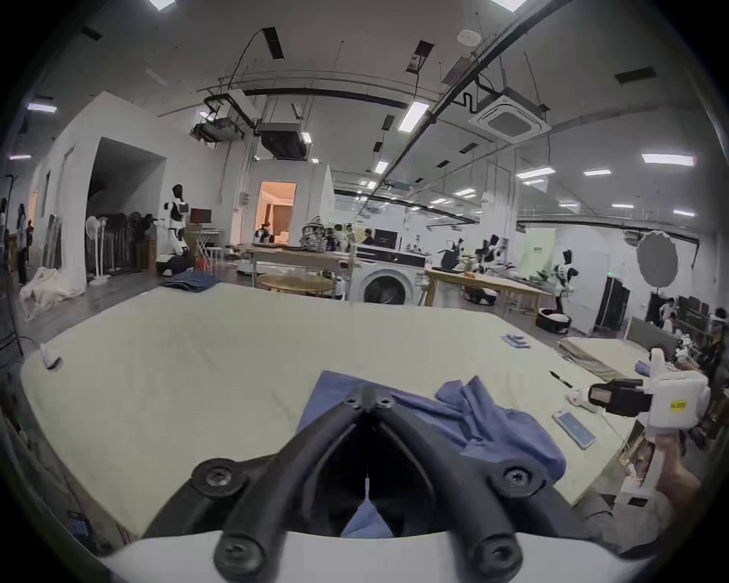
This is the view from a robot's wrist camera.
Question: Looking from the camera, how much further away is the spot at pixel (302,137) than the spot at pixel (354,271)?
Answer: 3.09 metres.

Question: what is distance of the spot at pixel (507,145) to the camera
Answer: 4.14 metres.

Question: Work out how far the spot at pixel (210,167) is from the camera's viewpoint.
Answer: 4.26 metres.

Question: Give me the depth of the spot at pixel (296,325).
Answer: 0.76 metres.

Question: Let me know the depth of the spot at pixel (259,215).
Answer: 5.93 metres.

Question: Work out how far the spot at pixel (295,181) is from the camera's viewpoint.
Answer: 5.78 metres.

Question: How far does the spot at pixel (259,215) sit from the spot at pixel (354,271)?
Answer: 5.75 metres.

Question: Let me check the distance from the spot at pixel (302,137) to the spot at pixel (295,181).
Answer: 1.40 metres.

